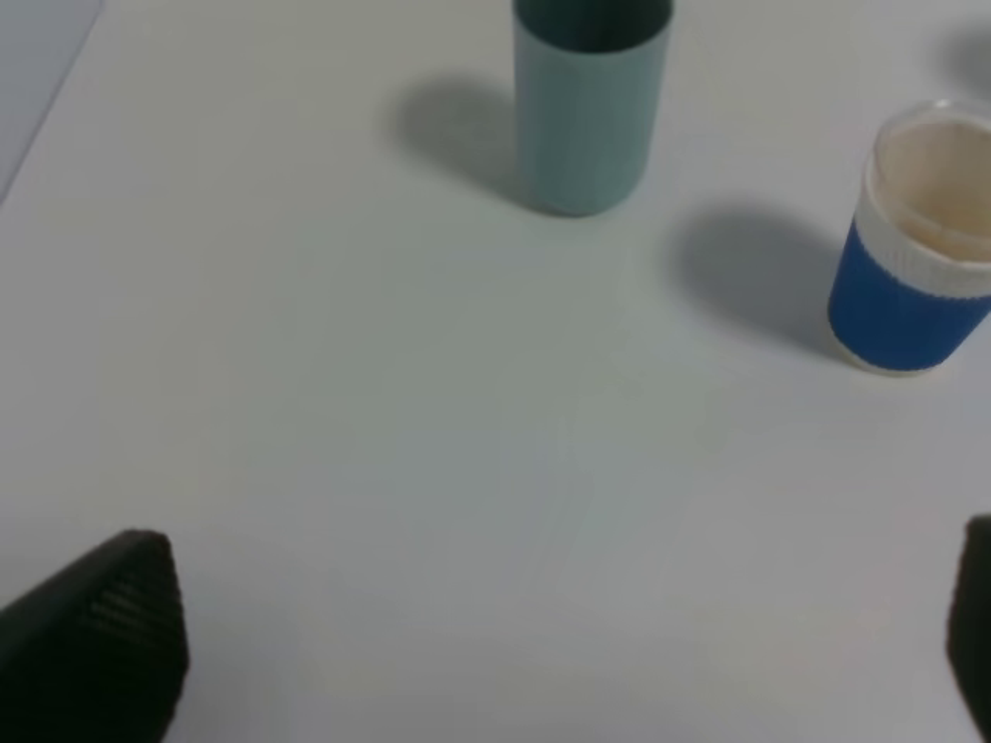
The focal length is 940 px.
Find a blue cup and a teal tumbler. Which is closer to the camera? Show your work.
Blue cup: at (912, 262), depth ≈ 33.2 cm
Teal tumbler: at (589, 110), depth ≈ 38.4 cm
Compare the depths: 33.2 < 38.4
Closer: blue cup
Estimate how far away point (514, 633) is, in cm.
33.7
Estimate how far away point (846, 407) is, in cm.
38.5
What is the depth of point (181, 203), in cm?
45.3
